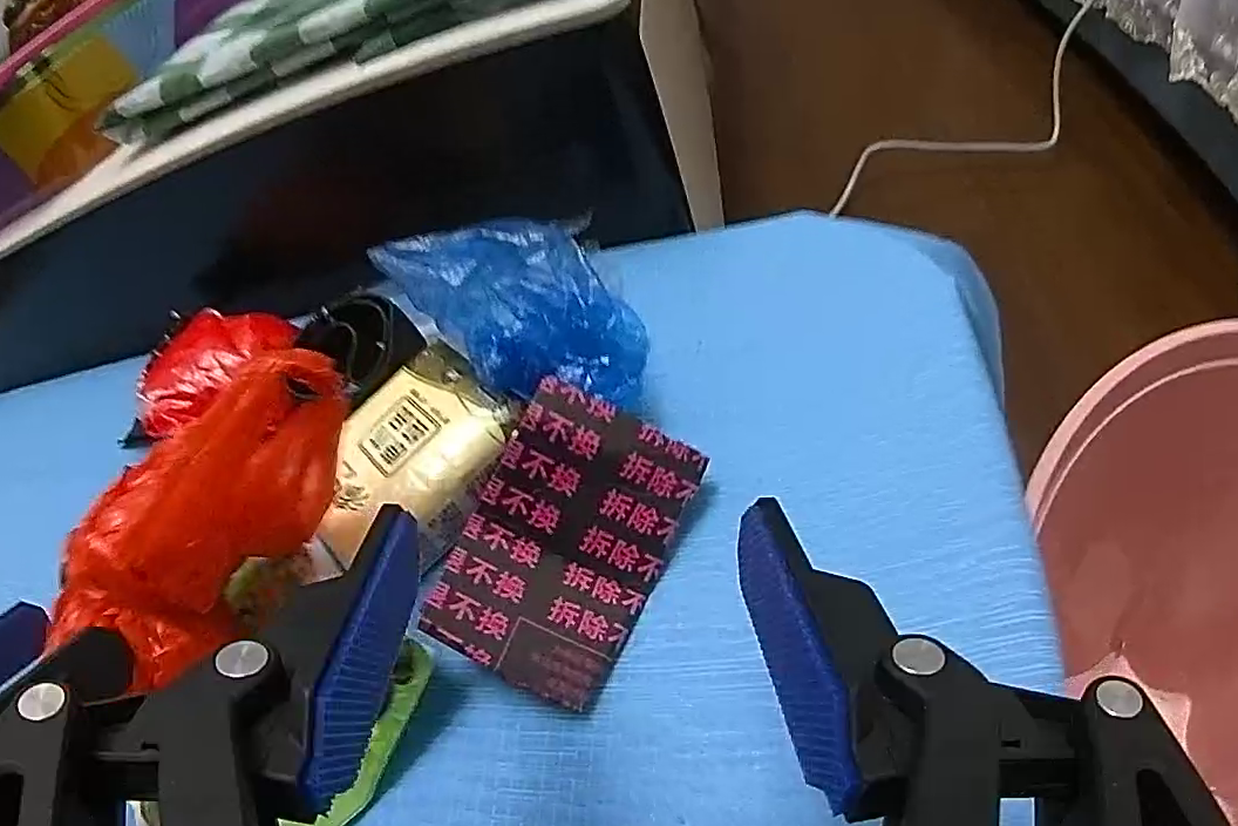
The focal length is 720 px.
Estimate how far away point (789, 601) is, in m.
0.091
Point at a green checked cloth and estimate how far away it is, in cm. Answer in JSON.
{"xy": [319, 17], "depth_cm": 24.8}
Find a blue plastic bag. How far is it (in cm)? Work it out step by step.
Location: (515, 292)
Edges: (468, 358), (583, 253)
Size in pixels = √((583 − 468)² + (358 − 253)²) = 156 px
True size ≈ 4.4 cm
Depth = focal length × true size / size in pixels = 720 × 4.4 / 156 = 20.3 cm
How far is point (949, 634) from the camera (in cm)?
14.6
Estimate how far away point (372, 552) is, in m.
0.101
